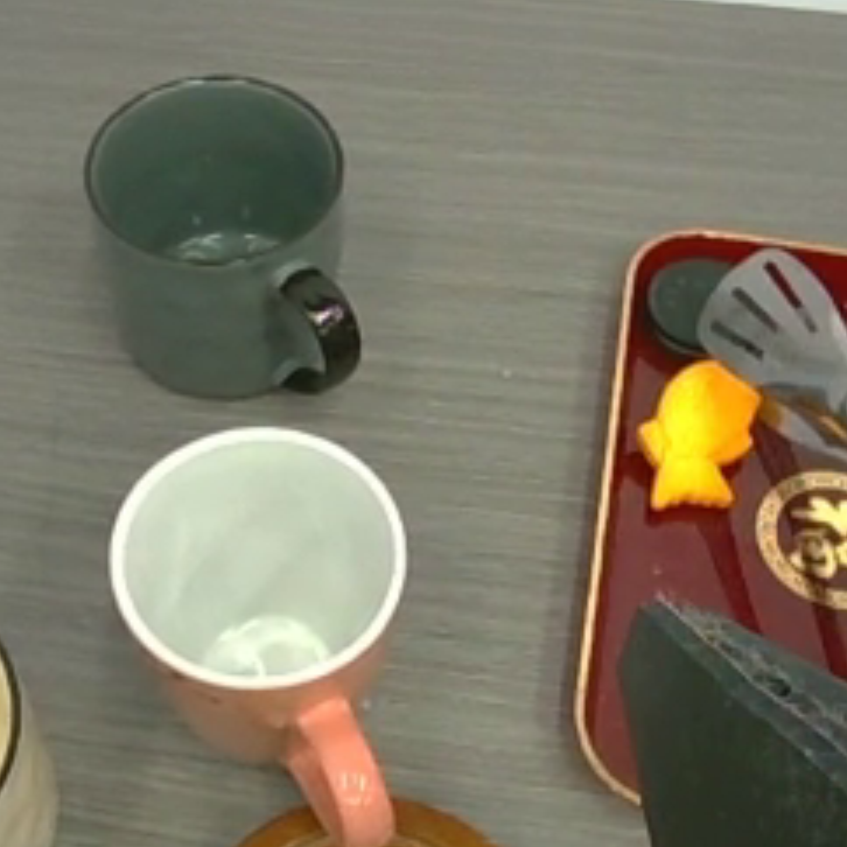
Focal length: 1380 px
Suppose the right side of the image were blacked out. Would the cream mug at 260,537 be hidden? no
Which half of the photo would you search to find the cream mug at 260,537, right or left? left
